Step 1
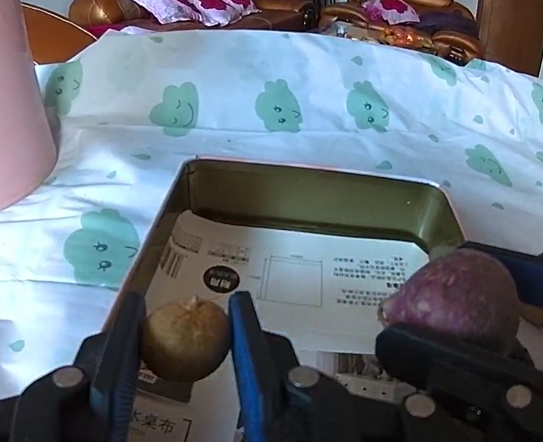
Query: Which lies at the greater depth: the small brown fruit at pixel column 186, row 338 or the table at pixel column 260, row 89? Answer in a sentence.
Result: Of the small brown fruit at pixel column 186, row 338 and the table at pixel column 260, row 89, the one sitting further away is the table.
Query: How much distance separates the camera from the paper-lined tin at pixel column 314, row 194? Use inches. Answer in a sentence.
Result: Seen from the camera, the paper-lined tin at pixel column 314, row 194 lies at a depth of 8.8 inches.
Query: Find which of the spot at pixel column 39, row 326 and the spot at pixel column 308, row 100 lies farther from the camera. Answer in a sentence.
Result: As for the spot at pixel column 39, row 326 and the spot at pixel column 308, row 100, the farther away is the spot at pixel column 308, row 100.
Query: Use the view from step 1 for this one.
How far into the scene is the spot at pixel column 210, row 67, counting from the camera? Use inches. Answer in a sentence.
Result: Looking through the camera, the spot at pixel column 210, row 67 is about 13.8 inches away.
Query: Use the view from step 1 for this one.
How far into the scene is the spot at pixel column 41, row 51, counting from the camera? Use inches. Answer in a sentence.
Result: The spot at pixel column 41, row 51 has a depth from the camera of 34.6 inches.
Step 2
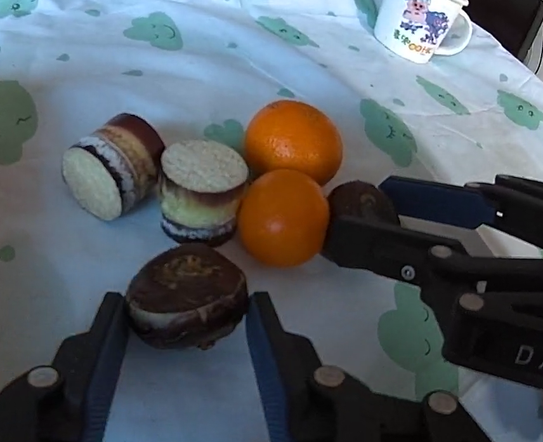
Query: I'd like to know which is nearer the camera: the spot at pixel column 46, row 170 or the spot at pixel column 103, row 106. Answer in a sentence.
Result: Between the spot at pixel column 46, row 170 and the spot at pixel column 103, row 106, the one that comes first in depth is the spot at pixel column 46, row 170.
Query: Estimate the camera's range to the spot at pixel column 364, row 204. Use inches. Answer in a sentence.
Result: The spot at pixel column 364, row 204 lies at roughly 6.4 inches from the camera.
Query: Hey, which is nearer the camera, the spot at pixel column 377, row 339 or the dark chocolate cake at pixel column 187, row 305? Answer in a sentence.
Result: Between the spot at pixel column 377, row 339 and the dark chocolate cake at pixel column 187, row 305, the lens is nearest to the dark chocolate cake at pixel column 187, row 305.
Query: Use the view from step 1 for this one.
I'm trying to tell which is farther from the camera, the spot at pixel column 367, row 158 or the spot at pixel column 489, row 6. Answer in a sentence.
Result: Of the two, the spot at pixel column 367, row 158 and the spot at pixel column 489, row 6, the farther is the spot at pixel column 489, row 6.
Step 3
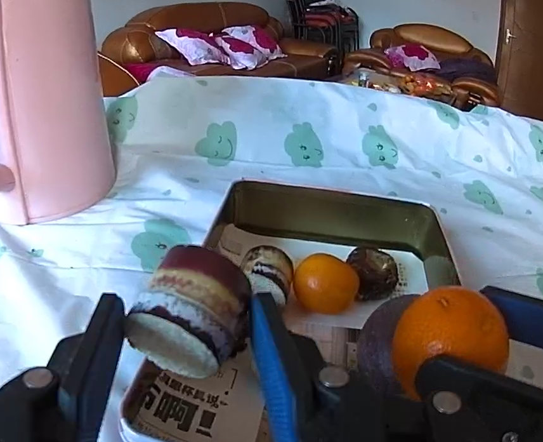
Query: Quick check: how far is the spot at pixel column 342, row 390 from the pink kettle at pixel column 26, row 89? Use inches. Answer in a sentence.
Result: A string stretched from the spot at pixel column 342, row 390 to the pink kettle at pixel column 26, row 89 would measure 11.2 inches.
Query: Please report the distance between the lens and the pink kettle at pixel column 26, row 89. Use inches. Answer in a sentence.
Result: The camera's distance to the pink kettle at pixel column 26, row 89 comes out to 9.2 inches.
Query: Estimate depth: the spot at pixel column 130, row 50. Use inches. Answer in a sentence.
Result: The spot at pixel column 130, row 50 has a depth from the camera of 88.6 inches.
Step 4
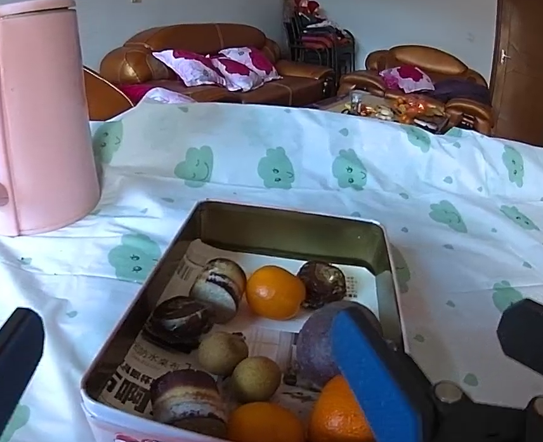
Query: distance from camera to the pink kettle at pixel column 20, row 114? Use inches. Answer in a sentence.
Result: The pink kettle at pixel column 20, row 114 sits 10.5 inches from the camera.
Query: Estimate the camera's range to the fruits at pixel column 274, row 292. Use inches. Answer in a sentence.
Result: The distance between the lens and the fruits at pixel column 274, row 292 is 9.7 inches.
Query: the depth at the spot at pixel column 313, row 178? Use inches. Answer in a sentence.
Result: The estimated depth of the spot at pixel column 313, row 178 from the camera is 18.3 inches.
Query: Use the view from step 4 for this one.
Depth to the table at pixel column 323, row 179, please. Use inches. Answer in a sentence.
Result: The table at pixel column 323, row 179 appears at a camera distance of 18.4 inches.
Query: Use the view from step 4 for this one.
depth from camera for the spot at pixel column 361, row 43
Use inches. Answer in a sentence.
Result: The distance between the lens and the spot at pixel column 361, row 43 is 166.1 inches.
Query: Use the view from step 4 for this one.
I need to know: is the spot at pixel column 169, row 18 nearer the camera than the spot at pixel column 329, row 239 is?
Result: Nope
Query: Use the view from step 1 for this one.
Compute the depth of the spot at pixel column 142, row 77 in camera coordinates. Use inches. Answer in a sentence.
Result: The range from the camera to the spot at pixel column 142, row 77 is 13.2 inches.
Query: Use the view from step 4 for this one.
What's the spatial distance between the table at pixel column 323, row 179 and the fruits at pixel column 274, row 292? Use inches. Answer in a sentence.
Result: As the crow flies, the table at pixel column 323, row 179 to the fruits at pixel column 274, row 292 is 9.8 inches.
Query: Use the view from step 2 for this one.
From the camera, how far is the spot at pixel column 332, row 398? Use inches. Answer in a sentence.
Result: The scene depth at the spot at pixel column 332, row 398 is 2.9 inches.
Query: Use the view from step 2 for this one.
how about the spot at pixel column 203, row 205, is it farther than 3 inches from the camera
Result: Yep
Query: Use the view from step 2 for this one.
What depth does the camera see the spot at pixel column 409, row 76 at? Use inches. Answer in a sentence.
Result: In camera coordinates, the spot at pixel column 409, row 76 has a depth of 14.0 inches.
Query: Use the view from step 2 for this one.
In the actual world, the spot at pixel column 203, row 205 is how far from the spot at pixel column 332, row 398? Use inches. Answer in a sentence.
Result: Between the spot at pixel column 203, row 205 and the spot at pixel column 332, row 398, the distance is 3.3 inches.
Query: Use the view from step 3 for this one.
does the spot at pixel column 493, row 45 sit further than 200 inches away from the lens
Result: Nope
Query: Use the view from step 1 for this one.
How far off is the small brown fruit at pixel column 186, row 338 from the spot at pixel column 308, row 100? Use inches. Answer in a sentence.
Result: Between the spot at pixel column 308, row 100 and the small brown fruit at pixel column 186, row 338, the distance is 12.4 inches.
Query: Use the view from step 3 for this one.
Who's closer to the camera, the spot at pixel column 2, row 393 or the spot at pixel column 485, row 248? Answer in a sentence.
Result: Comparing the spot at pixel column 2, row 393 and the spot at pixel column 485, row 248, the smaller distance from the camera belongs to the spot at pixel column 2, row 393.
